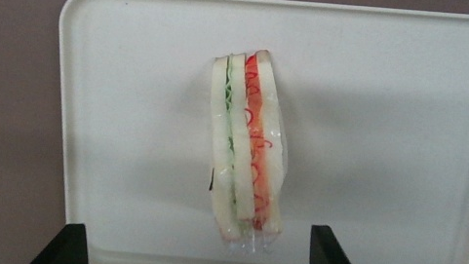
Q1. Which way is the sandwich, left or right of the gripper jaws?
A1. right

Q2. Robot, is the cream tray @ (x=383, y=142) under 100 millimetres from your finger tips?
A2. no

Q3. In the approach direction, what's the distance between the fingertips and the sandwich?
A3. 91 millimetres

